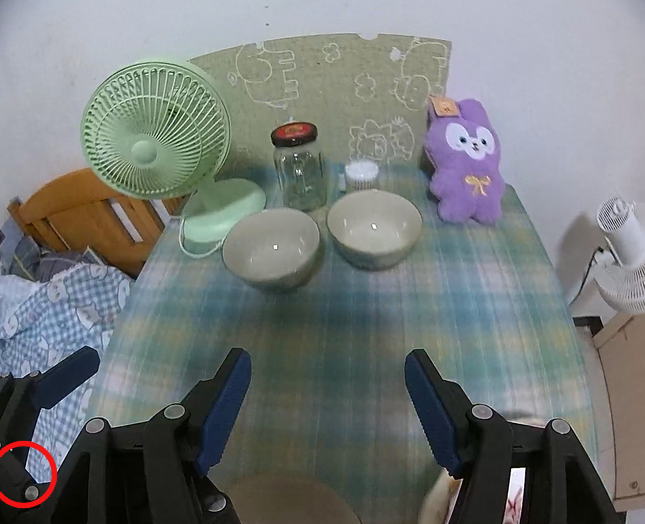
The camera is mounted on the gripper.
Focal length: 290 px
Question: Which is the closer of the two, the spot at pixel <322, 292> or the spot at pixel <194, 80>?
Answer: spot at pixel <194, 80>

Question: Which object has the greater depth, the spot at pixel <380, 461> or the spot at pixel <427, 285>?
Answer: spot at pixel <427, 285>

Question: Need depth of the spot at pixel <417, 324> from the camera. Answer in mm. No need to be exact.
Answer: 341

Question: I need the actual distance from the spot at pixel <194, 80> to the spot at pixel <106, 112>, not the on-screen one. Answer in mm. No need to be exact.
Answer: 124

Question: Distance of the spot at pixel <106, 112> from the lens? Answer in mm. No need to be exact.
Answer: 250

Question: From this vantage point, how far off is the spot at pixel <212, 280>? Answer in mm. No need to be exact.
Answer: 419

